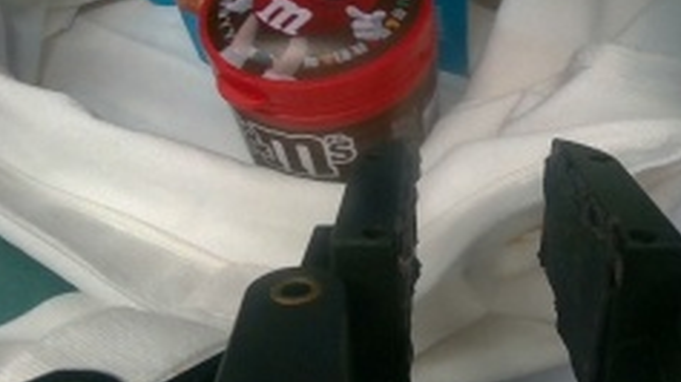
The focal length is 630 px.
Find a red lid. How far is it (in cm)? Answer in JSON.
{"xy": [314, 21], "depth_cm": 16.0}
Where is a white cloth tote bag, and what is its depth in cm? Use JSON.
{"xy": [87, 219], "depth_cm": 17.7}
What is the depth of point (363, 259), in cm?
7.4
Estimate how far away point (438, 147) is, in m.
0.188
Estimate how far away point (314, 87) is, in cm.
15.2
